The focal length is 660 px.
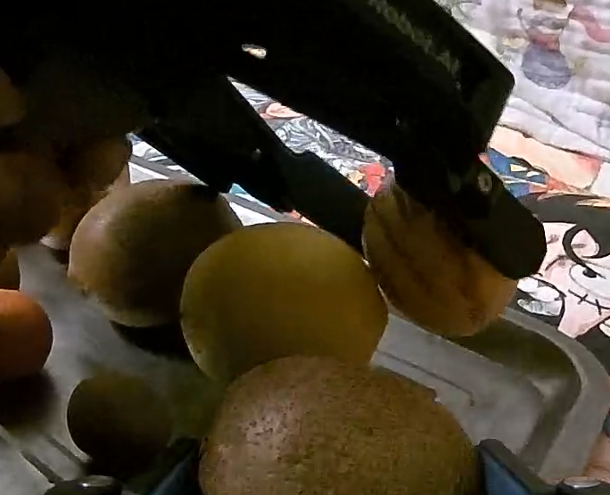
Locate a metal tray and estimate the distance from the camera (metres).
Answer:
[556, 383], 0.221 metres

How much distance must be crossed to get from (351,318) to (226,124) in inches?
2.81

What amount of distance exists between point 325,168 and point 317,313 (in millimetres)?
56

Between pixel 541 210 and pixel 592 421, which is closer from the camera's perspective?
pixel 592 421

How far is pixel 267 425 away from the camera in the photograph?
0.385ft

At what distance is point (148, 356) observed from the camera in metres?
0.224

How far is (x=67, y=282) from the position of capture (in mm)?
258

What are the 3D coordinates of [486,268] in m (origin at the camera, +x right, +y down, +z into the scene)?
(0.049, 0.005, 0.178)

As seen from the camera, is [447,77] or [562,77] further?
[562,77]

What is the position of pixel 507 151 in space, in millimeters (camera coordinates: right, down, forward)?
(140, -68, 447)

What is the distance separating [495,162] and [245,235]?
0.854ft

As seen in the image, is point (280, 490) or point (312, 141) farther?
point (312, 141)

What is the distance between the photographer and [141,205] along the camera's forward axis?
225 millimetres

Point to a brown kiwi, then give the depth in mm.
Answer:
(342, 481), 109 mm

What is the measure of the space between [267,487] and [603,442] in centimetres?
13.4

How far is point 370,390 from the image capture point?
12.3cm

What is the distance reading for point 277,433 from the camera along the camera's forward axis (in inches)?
4.56

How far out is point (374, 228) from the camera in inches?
7.72

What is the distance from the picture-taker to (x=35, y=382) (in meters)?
0.205
